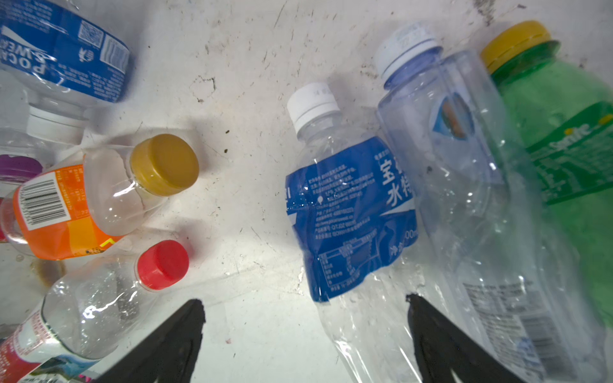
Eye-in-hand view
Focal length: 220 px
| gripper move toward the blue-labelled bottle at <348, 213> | 1.0 inches right, 1.0 inches up and 1.3 inches forward |
